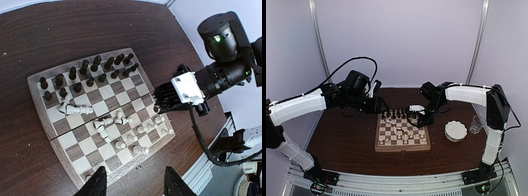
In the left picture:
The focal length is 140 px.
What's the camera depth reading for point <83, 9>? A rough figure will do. 37 centimetres.
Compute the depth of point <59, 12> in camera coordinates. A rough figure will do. 32 centimetres.
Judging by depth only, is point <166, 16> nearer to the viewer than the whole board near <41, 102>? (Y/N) N.
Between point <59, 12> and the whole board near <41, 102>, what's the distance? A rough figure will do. 30 centimetres.
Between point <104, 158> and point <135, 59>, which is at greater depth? Point <135, 59>.
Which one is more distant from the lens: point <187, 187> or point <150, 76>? Point <150, 76>.
